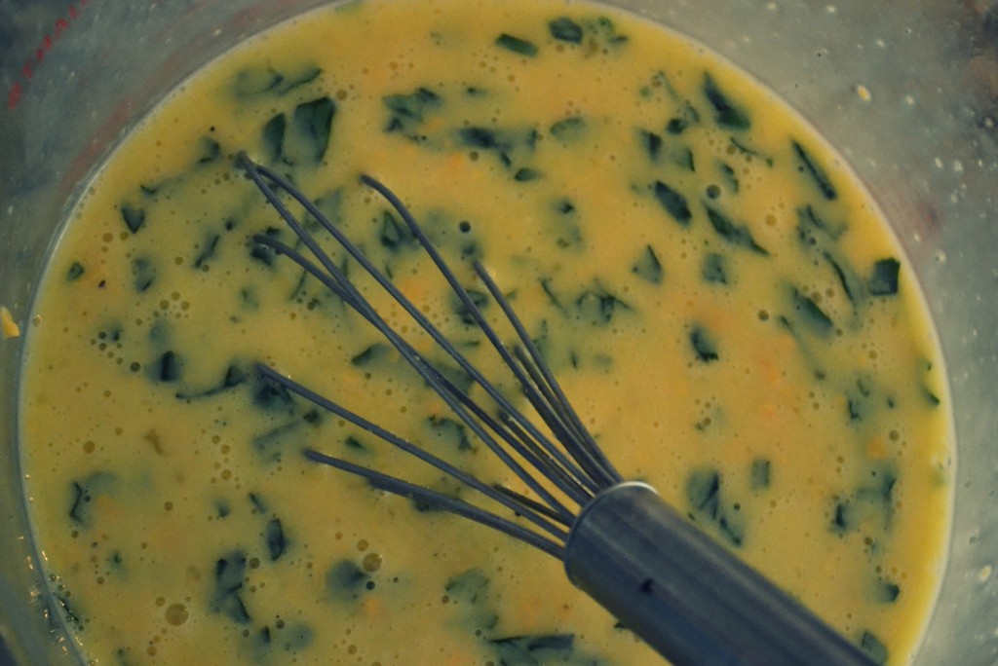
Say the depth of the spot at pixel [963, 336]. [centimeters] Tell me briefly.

It's roughly 43.0 cm from the lens.

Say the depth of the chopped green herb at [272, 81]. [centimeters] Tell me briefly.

It's roughly 41.8 cm from the lens.

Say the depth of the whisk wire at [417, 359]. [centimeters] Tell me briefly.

It's roughly 35.7 cm from the lens.

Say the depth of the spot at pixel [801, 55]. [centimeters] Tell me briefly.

It's roughly 43.0 cm from the lens.

